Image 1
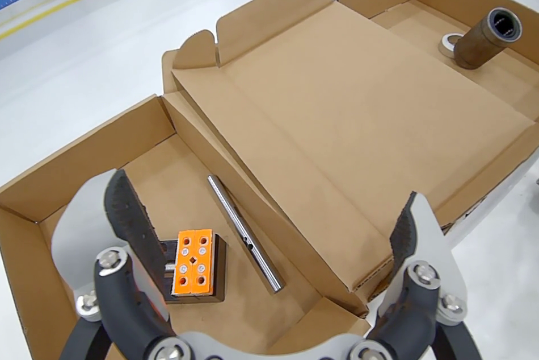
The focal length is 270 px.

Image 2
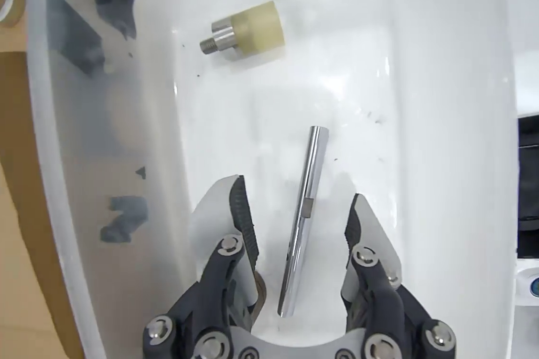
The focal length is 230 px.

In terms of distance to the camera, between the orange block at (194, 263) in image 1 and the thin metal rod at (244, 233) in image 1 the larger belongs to the thin metal rod.
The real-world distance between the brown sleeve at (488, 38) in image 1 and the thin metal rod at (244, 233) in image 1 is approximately 15.8 inches.
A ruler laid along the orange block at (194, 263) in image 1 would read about 2.2 inches.
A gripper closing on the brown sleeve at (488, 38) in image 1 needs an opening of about 1.9 inches.
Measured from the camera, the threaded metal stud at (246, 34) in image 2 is 6.1 inches away.
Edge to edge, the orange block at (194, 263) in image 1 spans 1.4 inches.
